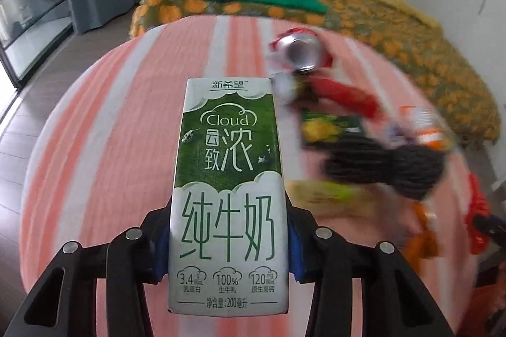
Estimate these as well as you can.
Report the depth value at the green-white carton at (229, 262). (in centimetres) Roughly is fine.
8
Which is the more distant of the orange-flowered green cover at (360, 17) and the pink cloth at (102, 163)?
orange-flowered green cover
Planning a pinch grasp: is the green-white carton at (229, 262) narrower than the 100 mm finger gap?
yes
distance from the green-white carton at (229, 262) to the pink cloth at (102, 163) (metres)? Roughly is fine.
0.16
